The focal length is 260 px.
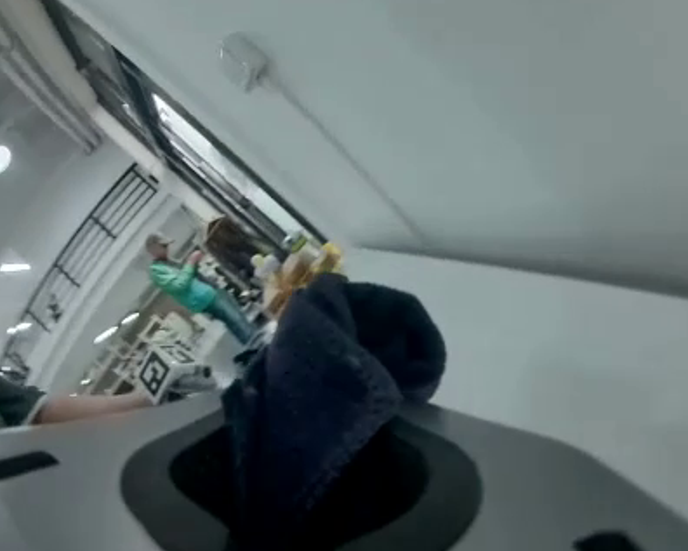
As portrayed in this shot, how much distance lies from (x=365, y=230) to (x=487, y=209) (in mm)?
365

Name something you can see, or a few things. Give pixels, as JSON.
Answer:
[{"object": "cloth", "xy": [332, 393]}]

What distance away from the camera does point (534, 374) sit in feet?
0.715

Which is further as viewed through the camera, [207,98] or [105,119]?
[105,119]

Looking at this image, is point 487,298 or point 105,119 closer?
point 487,298

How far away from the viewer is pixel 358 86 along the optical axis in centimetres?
31.4

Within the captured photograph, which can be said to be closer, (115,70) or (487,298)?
(487,298)

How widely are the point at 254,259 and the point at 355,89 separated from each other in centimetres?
60.7

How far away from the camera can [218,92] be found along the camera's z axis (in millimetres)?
518

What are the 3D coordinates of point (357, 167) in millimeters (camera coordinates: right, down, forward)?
(28, -210, 486)

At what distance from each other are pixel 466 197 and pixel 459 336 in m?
0.203

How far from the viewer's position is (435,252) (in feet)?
1.858

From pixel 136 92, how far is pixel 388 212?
2416 mm

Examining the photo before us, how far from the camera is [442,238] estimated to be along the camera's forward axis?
503mm

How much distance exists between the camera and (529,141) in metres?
0.234

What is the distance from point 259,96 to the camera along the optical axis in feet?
1.494

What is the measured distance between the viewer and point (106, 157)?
3.196m

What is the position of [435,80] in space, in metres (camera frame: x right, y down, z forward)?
(0.109, -0.216, 0.246)
